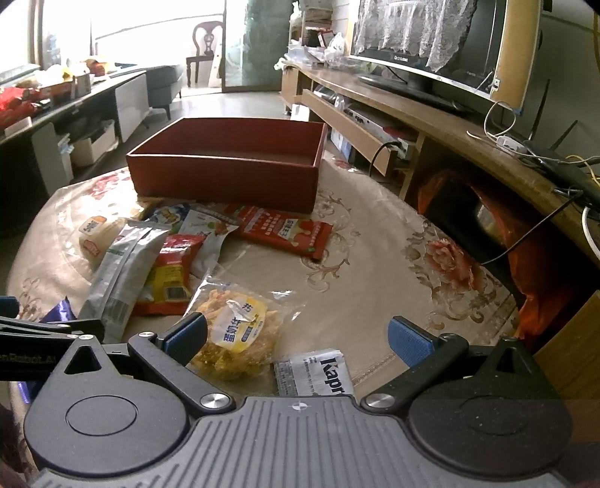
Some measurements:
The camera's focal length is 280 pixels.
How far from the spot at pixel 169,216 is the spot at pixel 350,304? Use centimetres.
23
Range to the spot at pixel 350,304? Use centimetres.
26
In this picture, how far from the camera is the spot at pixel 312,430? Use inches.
2
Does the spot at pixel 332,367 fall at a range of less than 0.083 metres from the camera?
No
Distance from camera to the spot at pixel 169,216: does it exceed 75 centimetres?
No
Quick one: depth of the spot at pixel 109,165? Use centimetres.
103
